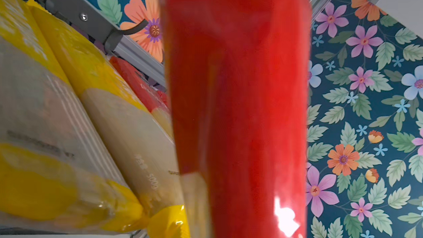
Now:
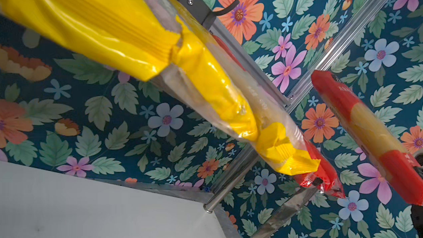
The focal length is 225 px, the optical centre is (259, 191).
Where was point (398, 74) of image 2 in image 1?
[323, 95]
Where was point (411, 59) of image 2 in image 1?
[333, 82]
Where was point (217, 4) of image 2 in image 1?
[124, 18]
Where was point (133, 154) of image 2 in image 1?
hidden
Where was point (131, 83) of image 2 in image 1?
hidden
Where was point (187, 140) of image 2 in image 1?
hidden
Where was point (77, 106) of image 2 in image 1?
out of view
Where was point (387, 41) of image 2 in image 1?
[312, 63]
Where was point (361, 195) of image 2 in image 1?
hidden
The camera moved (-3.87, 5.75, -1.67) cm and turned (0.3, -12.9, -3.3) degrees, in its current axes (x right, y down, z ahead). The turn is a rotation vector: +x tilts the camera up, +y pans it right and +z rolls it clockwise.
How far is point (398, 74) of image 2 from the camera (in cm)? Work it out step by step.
In image 1: (323, 95)
Lens distortion: small, but non-square pixels can throw off triangulation
Depth by eye ≈ 64.0 cm
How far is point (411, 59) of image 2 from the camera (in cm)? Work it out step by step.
In image 1: (333, 82)
Lens distortion: small, but non-square pixels can throw off triangulation
Depth by eye ≈ 62.6 cm
